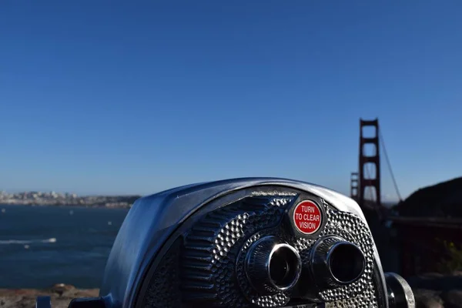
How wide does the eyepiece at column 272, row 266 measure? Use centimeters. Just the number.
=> 5.1
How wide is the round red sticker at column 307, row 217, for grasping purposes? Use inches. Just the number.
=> 1.3
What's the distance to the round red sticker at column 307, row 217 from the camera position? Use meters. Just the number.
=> 0.731
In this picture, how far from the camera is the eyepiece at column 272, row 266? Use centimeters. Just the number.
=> 70.2
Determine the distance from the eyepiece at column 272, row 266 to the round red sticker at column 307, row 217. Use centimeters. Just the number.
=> 6.4
